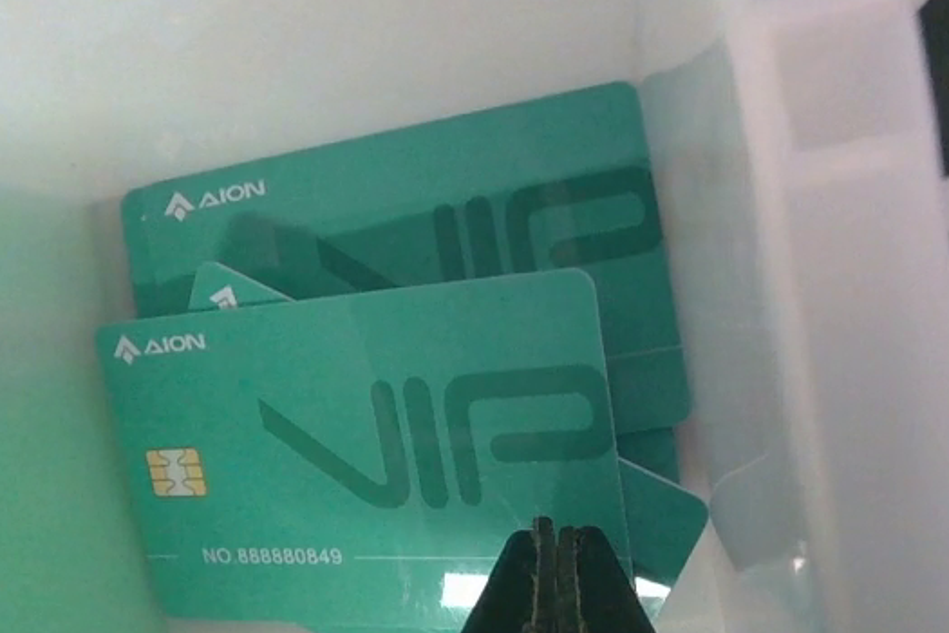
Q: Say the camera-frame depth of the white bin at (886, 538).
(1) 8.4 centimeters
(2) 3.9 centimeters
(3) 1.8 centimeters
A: (2) 3.9 centimeters
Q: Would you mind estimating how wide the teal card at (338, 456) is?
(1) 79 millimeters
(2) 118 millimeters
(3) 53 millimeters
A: (3) 53 millimeters
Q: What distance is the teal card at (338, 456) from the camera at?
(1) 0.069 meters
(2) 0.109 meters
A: (2) 0.109 meters
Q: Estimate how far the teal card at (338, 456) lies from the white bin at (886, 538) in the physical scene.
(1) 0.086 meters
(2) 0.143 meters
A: (1) 0.086 meters
